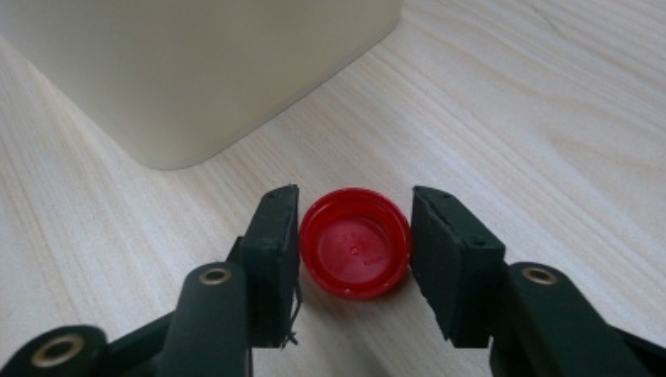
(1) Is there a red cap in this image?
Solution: yes
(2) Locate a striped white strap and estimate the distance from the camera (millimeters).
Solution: I can't tell, because I don't see any striped white strap.
